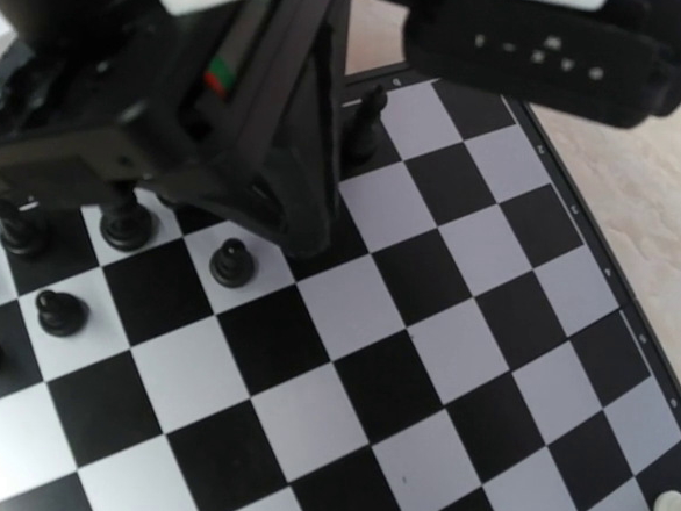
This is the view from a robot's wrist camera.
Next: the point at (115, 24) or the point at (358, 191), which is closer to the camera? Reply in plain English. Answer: Looks like the point at (115, 24).
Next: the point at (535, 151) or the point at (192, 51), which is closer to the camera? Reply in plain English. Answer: Looks like the point at (192, 51).
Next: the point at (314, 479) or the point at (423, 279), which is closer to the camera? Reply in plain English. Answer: Looks like the point at (314, 479).
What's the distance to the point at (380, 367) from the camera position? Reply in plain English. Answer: Approximately 8.4 in.
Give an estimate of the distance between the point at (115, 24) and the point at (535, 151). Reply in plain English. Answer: That's roughly 8.1 in.
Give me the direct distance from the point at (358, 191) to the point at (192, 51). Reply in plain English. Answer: I get 5.7 in.
